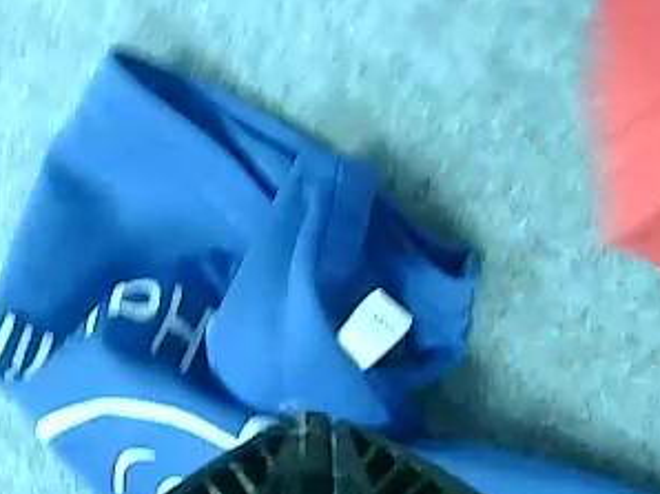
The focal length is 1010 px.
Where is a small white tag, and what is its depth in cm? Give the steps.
Position in the image: (375, 331)
Endpoints: (348, 354), (398, 304)
Size in the image = sqrt((398 - 348)^2 + (354 - 304)^2) = 71 px
True size ≈ 1.7 cm
Distance from the camera = focal length * true size / size in the image = 1010 * 1.7 / 71 = 24.2 cm
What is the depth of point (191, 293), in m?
0.276
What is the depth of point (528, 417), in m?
0.280
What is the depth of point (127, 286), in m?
0.276
